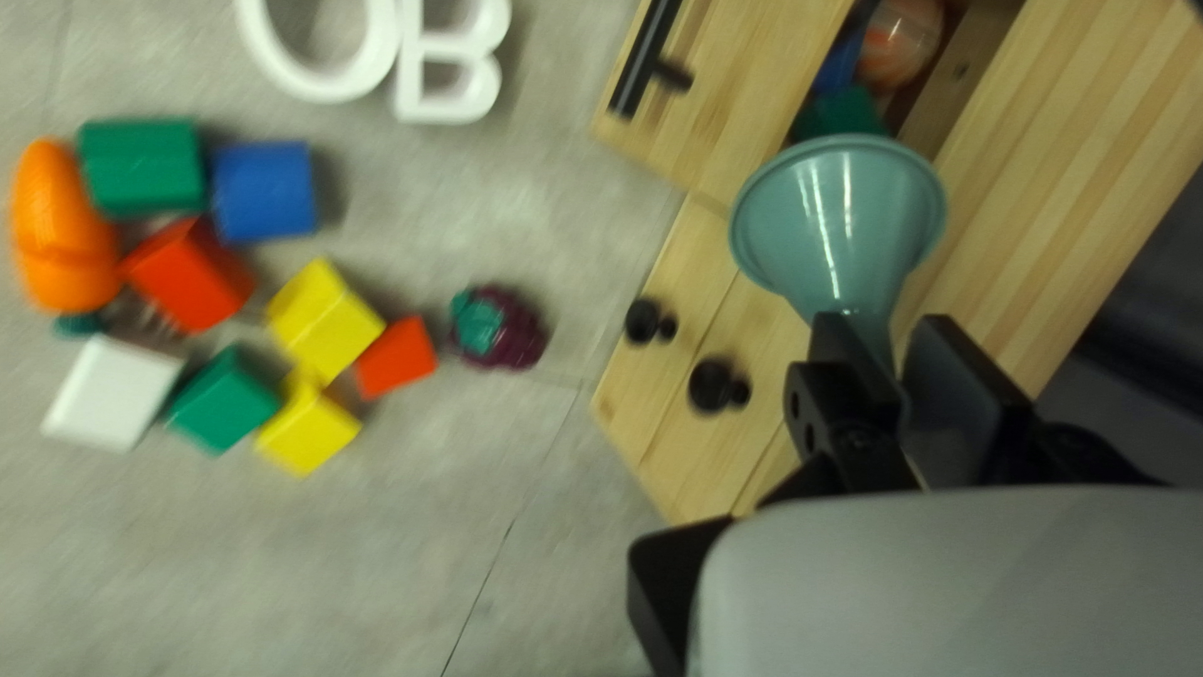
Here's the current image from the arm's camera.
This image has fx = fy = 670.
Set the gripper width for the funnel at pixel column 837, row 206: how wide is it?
Somewhere near 4.7 cm.
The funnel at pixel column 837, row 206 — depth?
That's 16.3 cm.
